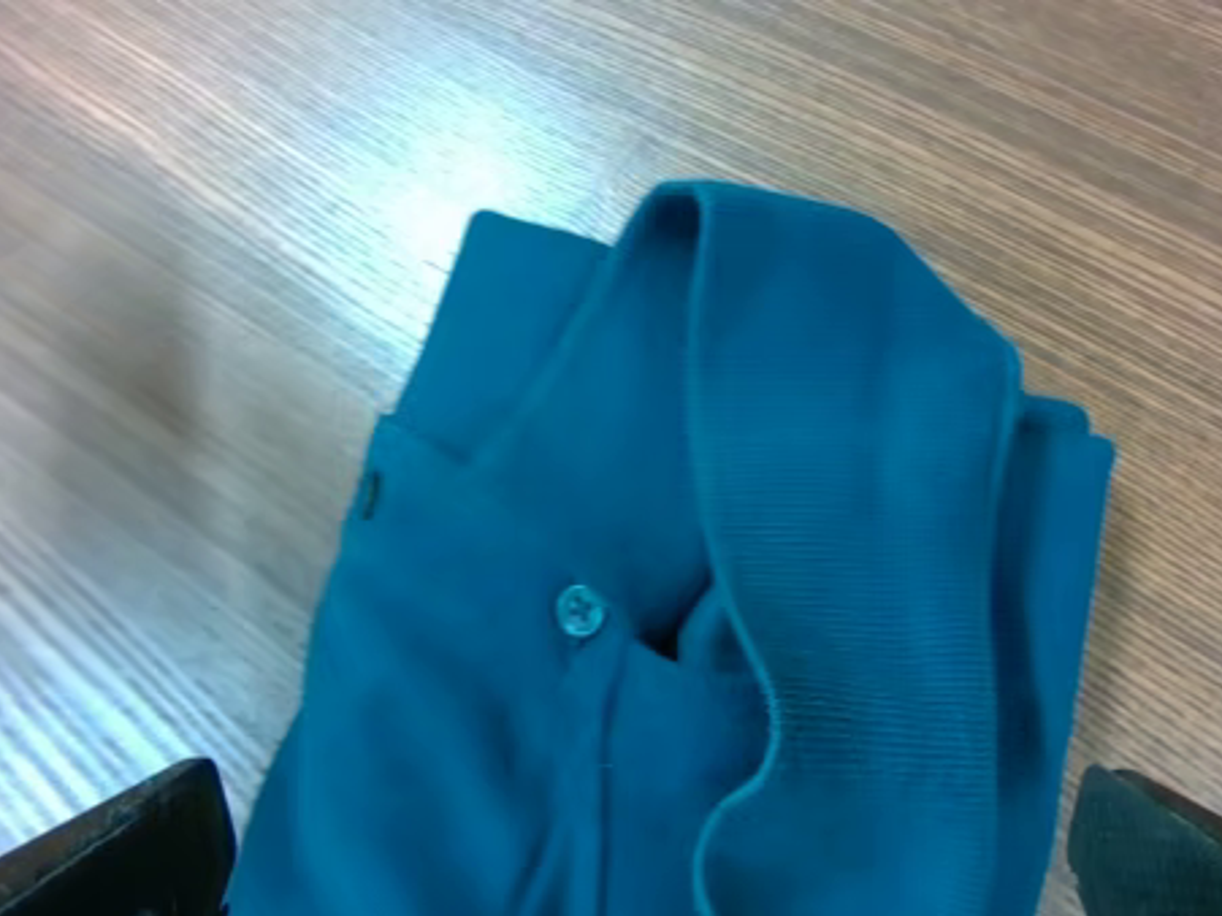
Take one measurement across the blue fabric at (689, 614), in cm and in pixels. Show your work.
Actual size ≈ 17.0 cm
Edge pixels: (339, 555), (1076, 681)
Size in pixels = sqrt((1076 - 339)^2 + (681 - 555)^2) = 748 px
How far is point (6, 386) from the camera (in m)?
0.304
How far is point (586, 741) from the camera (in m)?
0.181
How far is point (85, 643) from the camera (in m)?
0.279
